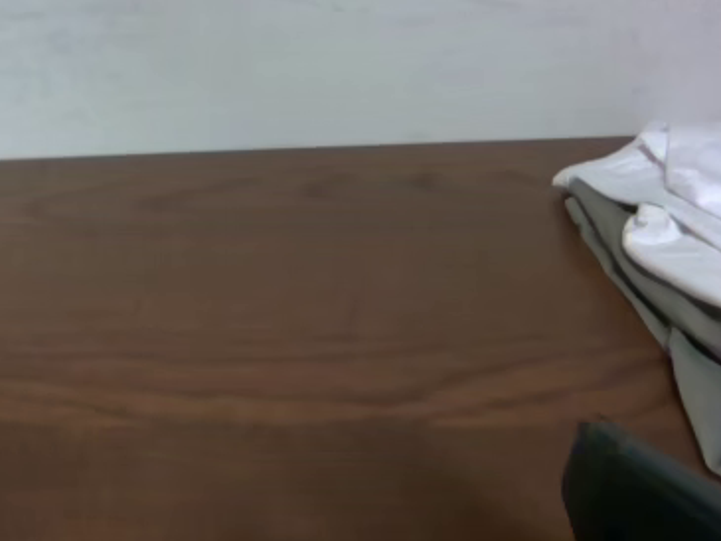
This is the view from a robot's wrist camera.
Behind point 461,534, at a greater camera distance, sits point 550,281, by 154mm.
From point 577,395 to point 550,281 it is 101mm.
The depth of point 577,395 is 352mm.
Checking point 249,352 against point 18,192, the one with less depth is point 249,352.
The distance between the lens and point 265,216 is 499mm.
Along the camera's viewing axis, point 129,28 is 526mm out.
